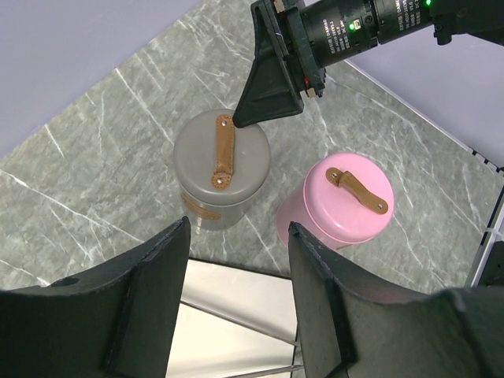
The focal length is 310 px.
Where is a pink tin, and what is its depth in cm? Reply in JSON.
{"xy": [331, 210], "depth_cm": 33.9}
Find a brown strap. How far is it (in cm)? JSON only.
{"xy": [340, 179], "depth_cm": 34.0}
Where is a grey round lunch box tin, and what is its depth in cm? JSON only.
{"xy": [214, 208], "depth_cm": 33.4}
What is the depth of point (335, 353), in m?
0.068
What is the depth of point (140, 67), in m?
0.543
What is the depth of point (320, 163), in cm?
36.4
